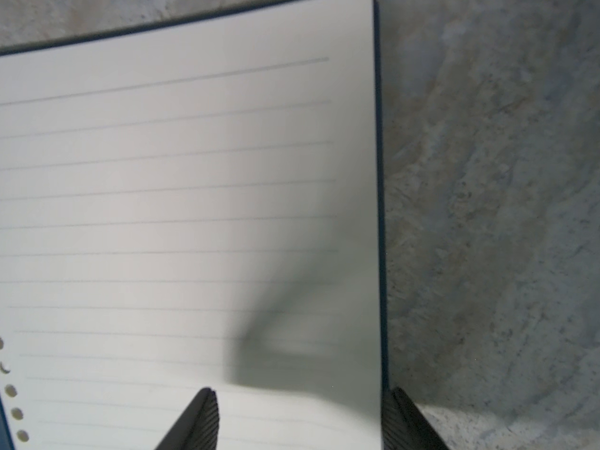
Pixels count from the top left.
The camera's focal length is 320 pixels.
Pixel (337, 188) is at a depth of 9 cm.
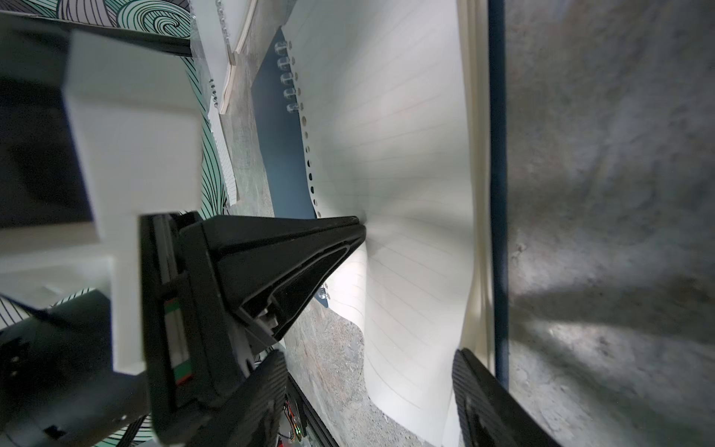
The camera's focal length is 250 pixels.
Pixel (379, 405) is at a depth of 19 cm.
